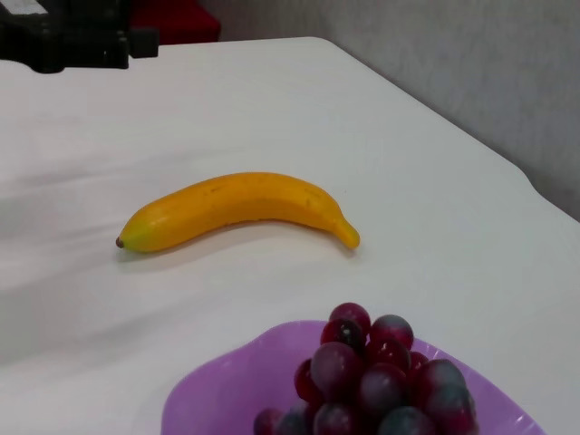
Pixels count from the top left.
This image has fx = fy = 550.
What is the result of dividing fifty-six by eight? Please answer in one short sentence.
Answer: Fifty-six divided by eight is seven.
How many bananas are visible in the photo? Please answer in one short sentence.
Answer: There is one banana visible.
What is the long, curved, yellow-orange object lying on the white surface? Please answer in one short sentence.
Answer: It is a banana.
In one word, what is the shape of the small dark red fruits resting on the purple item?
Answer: Round
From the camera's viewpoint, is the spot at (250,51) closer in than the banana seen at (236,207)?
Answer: no
